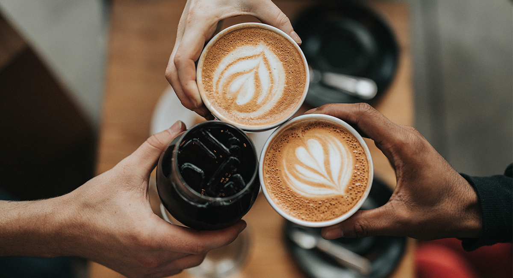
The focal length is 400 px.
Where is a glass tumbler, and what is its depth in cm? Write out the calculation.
Pixel: (208, 175)
Opposite edges: (187, 225), (231, 125)
Size in pixels = √((231 - 187)² + (225 - 125)²) = 109 px
True size ≈ 8.1 cm
Distance = focal length · true size / size in pixels = 400 · 8.1 / 109 = 29.7 cm
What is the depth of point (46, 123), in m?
0.590
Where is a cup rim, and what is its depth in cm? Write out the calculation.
Pixel: (332, 220)
Opposite edges: (316, 113), (317, 226)
Size in pixels = √((317 - 316)² + (226 - 113)²) = 113 px
True size ≈ 9.0 cm
Distance = focal length · true size / size in pixels = 400 · 9.0 / 113 = 31.9 cm
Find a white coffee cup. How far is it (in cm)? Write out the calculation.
Pixel: (316, 170)
Opposite edges: (261, 152), (369, 188)
Size in pixels = √((369 - 261)² + (188 - 152)²) = 114 px
True size ≈ 9.4 cm
Distance = focal length · true size / size in pixels = 400 · 9.4 / 114 = 33.0 cm
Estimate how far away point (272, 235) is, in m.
0.444
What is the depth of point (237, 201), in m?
0.288
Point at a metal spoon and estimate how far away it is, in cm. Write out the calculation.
Pixel: (346, 83)
Opposite edges: (310, 74), (377, 92)
Size in pixels = √((377 - 310)² + (92 - 74)²) = 69 px
True size ≈ 8.2 cm
Distance = focal length · true size / size in pixels = 400 · 8.2 / 69 = 47.5 cm
